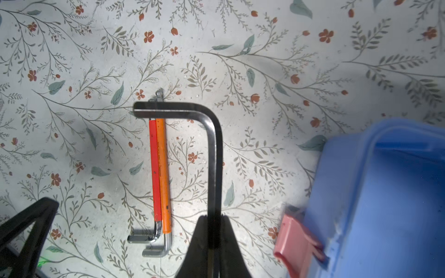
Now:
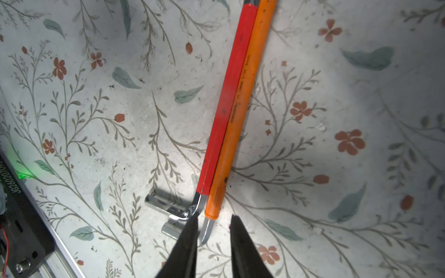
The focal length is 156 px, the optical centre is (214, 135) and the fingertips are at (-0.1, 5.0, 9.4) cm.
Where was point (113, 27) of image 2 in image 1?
[86, 146]
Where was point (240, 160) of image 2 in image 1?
[174, 193]
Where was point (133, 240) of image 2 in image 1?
[128, 273]
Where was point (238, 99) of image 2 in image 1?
[160, 164]
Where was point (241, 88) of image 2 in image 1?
[159, 158]
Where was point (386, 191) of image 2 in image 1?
[241, 180]
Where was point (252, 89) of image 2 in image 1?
[166, 155]
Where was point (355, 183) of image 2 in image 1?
[228, 183]
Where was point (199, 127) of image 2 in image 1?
[147, 183]
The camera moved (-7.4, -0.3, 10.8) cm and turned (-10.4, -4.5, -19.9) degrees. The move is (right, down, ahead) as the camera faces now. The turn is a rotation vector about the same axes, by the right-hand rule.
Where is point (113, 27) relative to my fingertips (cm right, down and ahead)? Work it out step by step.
In image 1: (86, 146)
Lens distortion: small, but non-square pixels can throw off triangulation
Estimated depth ≈ 13.7 cm
Right of the camera ≈ -8.9 cm
Down from the camera ≈ -8.9 cm
Offset = (right, down, depth) - fingertips = (-8.9, -8.9, 13.7) - (-0.1, 5.0, 9.4) = (-8.8, -13.9, 4.3) cm
Would closing now pinch that exact spot? no
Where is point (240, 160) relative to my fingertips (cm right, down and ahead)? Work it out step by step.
In image 1: (174, 193)
Lens distortion: small
Corrected for the turn = (174, 193) rotated by (10.4, 4.5, 19.9) degrees = (176, 148)
Disparity in x = 176 - 240 = -64 px
Pixels from centre = 176 - 214 = -38 px
Depth = (focal length × move right - pixels from centre × move ahead) / disparity = (156 × (-7.4) - (-38) × 10.8) / (-64) = (-1154.4 - (-410.4)) / (-64) = -744 / (-64) = 11.6 cm
Right of the camera = (x - centre x) × depth / focal length = (240 - 214) × 11.6 / 156 = 1.9 cm
Down from the camera = (y - centre y) × depth / focal length = (160 - 135) × 11.6 / 156 = 1.9 cm
Offset = (right, down, depth) - fingertips = (1.9, 1.9, 11.6) - (-0.1, 5.0, 9.4) = (2.0, -3.1, 2.2) cm
Would closing now pinch that exact spot? no
